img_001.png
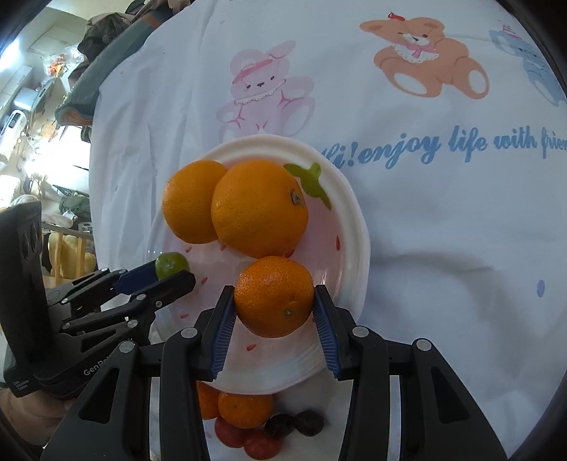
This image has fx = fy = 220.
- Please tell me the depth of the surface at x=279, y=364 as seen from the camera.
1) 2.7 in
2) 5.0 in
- 2)
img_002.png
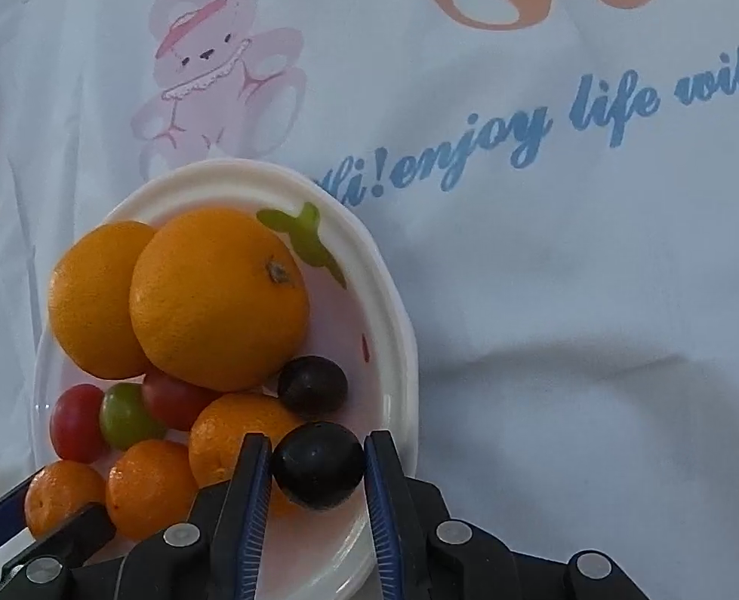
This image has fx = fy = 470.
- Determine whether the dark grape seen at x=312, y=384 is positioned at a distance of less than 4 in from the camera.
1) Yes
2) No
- 2)
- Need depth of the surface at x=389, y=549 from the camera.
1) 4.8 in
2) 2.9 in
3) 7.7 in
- 2)
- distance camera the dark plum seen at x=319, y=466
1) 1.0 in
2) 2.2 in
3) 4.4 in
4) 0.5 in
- 3)
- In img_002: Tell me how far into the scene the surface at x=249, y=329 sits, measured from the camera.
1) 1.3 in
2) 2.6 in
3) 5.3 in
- 3)
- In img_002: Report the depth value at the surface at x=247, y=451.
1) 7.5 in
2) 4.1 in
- 2)
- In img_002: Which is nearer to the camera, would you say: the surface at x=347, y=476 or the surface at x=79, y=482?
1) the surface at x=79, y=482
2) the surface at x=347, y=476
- 2)
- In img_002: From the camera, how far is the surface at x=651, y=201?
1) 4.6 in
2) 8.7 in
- 1)
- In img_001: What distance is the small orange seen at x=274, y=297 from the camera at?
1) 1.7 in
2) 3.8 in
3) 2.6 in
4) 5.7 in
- 2)
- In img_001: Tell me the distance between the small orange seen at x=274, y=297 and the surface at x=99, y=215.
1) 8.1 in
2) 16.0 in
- 2)
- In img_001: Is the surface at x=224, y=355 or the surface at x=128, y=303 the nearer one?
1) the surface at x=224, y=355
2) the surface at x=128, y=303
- 1)
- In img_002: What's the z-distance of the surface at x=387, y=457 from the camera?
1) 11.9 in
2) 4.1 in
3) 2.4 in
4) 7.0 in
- 2)
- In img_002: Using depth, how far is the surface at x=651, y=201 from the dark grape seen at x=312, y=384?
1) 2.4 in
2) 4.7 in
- 2)
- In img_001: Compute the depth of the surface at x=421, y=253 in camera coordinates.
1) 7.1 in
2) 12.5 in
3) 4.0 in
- 3)
